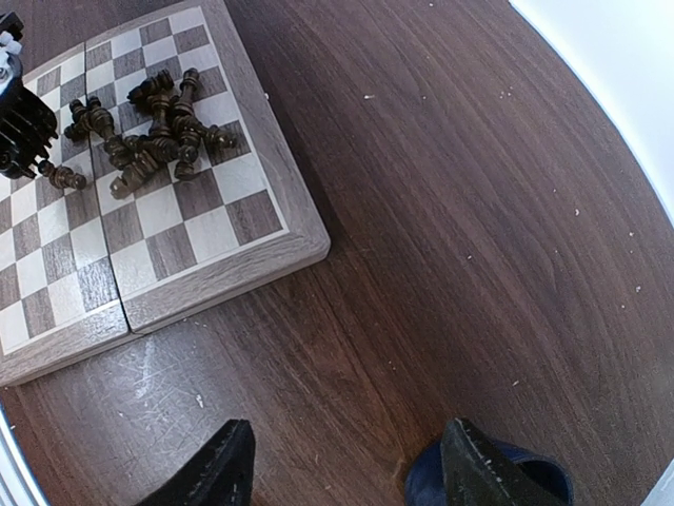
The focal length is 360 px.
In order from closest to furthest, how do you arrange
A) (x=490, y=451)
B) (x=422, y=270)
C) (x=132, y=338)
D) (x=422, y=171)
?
(x=490, y=451), (x=132, y=338), (x=422, y=270), (x=422, y=171)

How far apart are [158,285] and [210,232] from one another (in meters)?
0.05

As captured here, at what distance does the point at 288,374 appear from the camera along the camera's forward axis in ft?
0.75

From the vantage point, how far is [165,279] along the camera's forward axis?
0.21 metres

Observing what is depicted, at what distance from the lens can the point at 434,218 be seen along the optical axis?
10.57 inches

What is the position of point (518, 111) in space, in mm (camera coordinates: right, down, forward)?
(178, -140, 312)

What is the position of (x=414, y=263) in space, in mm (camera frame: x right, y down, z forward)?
(53, 9, 257)

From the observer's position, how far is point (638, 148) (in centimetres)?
33.4

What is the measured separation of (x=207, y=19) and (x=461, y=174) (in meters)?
0.27

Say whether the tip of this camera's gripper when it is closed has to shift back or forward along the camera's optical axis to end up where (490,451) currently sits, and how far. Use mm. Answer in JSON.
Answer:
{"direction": "back", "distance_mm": 20}

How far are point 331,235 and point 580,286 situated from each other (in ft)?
0.75

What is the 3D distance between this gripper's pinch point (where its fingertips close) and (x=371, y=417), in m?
0.15

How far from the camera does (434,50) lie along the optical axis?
0.32 m

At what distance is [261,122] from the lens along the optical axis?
0.799 ft

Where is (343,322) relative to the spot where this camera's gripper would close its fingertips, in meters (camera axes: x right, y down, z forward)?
(-0.001, -0.006, 0.149)

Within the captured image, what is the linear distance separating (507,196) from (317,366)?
207 mm

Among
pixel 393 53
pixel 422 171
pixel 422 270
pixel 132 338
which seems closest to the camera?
pixel 132 338

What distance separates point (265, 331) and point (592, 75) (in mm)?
484

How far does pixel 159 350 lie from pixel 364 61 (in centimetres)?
29.6

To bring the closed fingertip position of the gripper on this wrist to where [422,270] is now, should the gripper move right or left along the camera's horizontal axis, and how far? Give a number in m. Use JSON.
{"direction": "right", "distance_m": 0.057}

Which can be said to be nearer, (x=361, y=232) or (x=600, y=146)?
(x=361, y=232)

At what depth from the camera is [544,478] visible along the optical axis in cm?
15.5

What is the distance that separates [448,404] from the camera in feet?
0.77

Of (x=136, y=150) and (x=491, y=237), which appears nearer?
(x=136, y=150)

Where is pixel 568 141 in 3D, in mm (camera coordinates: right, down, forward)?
(238, -114, 314)

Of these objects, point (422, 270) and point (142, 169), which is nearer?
point (142, 169)

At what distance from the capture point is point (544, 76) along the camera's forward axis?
33.5 centimetres
